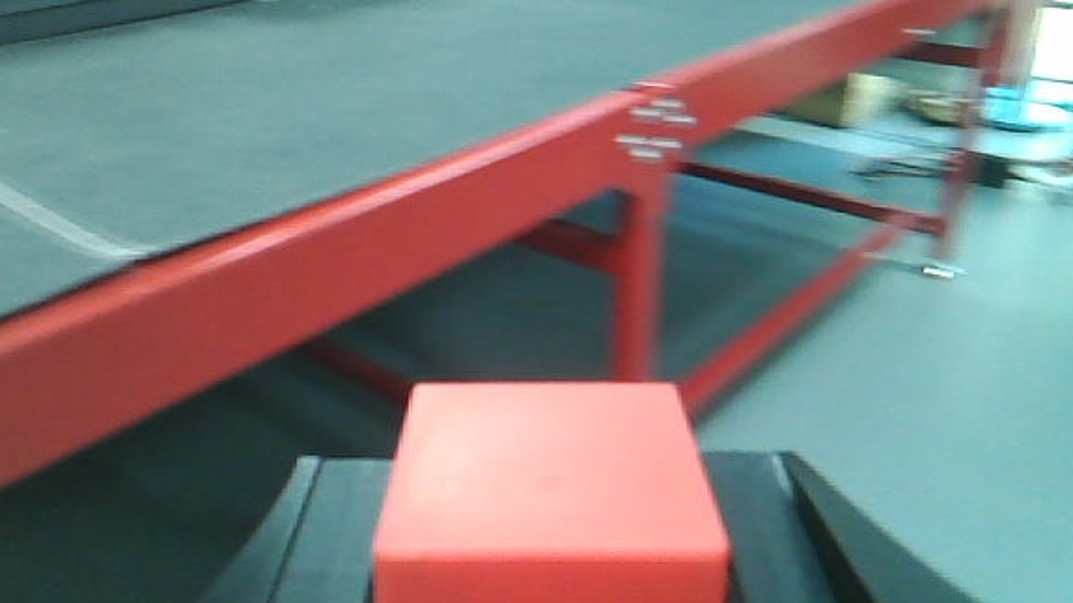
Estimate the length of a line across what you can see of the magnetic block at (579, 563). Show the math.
Real size: about 3.5 cm
Endpoints: (376, 563), (730, 563)
Apparent size = 730 - 376 = 354 px
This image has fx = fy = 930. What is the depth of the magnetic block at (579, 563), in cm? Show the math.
Depth = focal length * real size / apparent size = 930 * 3.5 / 354 = 9.2 cm
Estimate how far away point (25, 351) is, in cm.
57.3
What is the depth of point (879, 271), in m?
2.451
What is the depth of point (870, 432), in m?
1.819
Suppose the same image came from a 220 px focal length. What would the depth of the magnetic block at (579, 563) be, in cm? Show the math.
Depth = focal length * real size / apparent size = 220 * 3.5 / 354 = 2.2 cm
